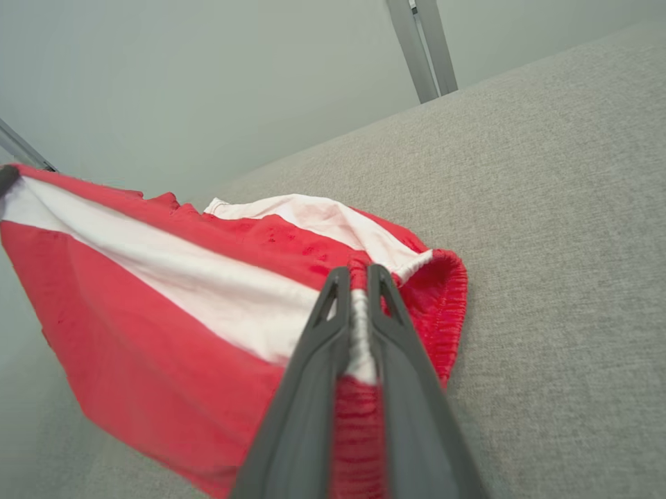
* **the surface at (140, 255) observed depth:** 6.4 inches.
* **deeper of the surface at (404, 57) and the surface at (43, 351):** The surface at (404, 57).
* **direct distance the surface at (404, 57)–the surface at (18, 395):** 28.5 inches.
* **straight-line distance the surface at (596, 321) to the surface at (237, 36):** 28.2 inches.
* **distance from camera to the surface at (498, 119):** 10.6 inches.
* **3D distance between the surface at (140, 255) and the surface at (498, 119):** 10.6 inches.
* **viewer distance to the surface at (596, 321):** 5.4 inches.
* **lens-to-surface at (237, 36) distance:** 25.0 inches.
